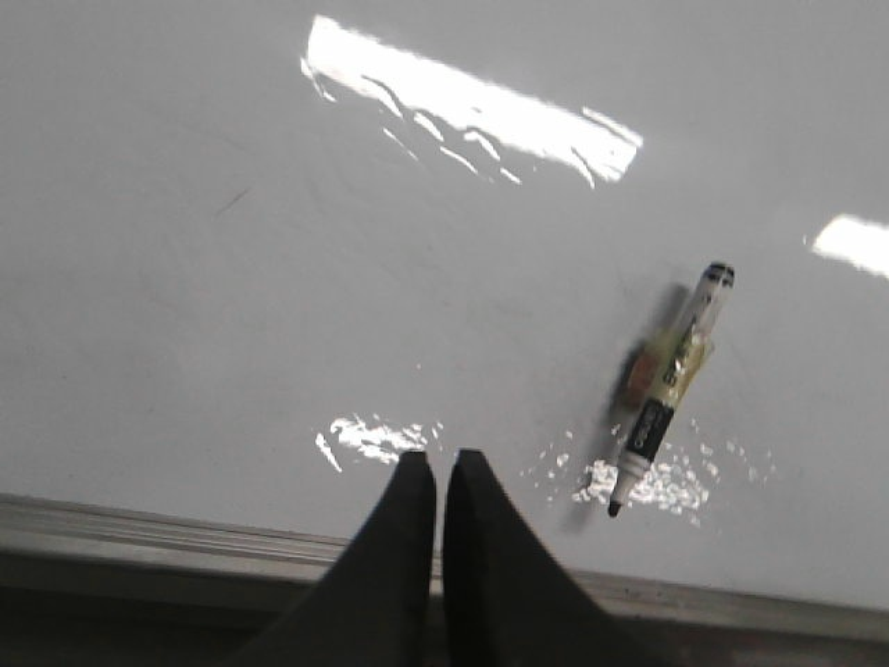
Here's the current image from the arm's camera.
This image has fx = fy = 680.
Input: The marker at (684, 348): how far in front of the fingers, along the direction the hand points in inches? Reply in plain English.
Output: Looking down the gripper's axis, the fingertips are behind the marker at (684, 348) by 7.6 inches.
Input: Must the jaws be moved left so they line up with the marker at (684, 348)?
Output: no
